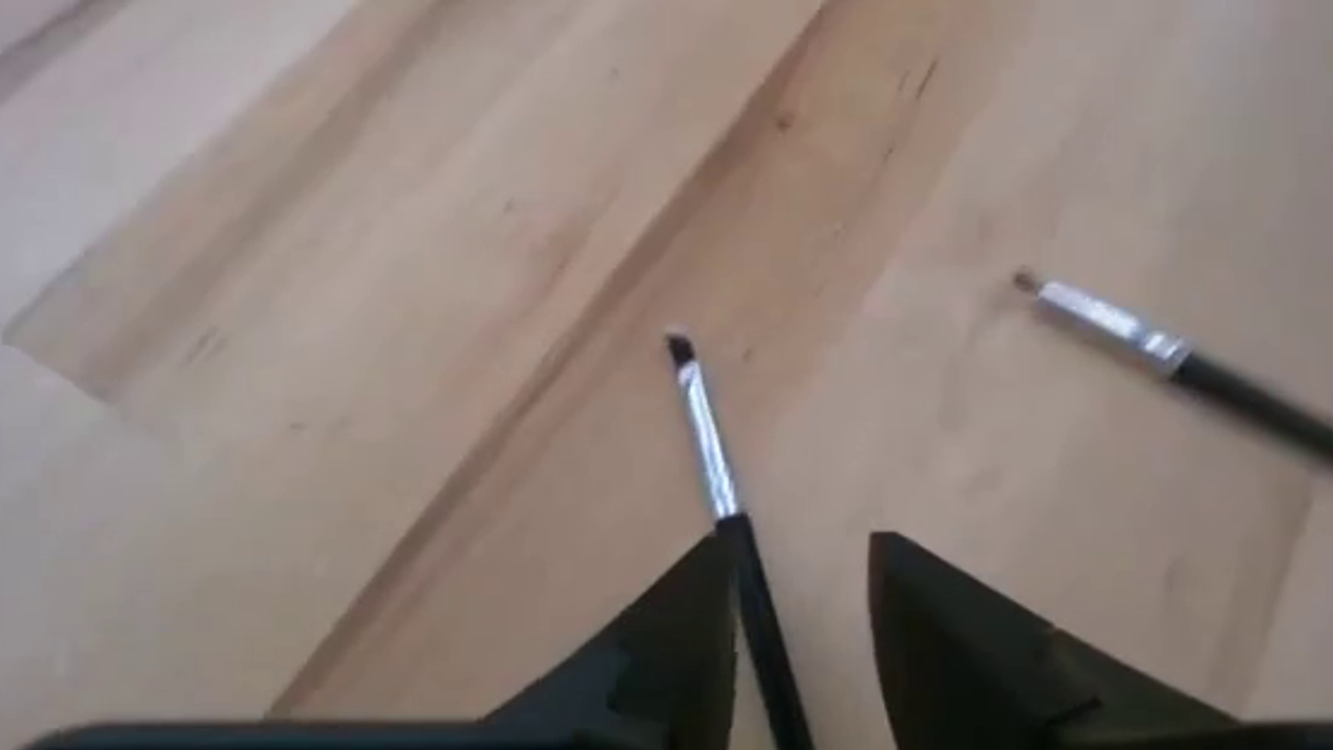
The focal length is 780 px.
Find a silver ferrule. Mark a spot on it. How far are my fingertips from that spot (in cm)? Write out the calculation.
Where the fingertips would meet: pixel (809, 574), depth ≈ 11.0 cm
Silver ferrule: pixel (1154, 346), depth ≈ 16.3 cm
Forward = object depth - fingertip depth = 16.3 - 11.0 = 5.3 cm
Right of the fingertips ≈ 7.8 cm
Down from the fingertips ≈ -3.9 cm
Total distance = sqrt(forward^2 + right^2 + down^2) = sqrt(5.3^2 + 7.8^2 + (-3.9)^2) = 10.2 cm
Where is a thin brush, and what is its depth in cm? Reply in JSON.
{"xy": [797, 746], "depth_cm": 13.1}
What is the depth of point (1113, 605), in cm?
14.3
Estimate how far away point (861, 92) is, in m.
0.18
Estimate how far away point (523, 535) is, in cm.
14.2
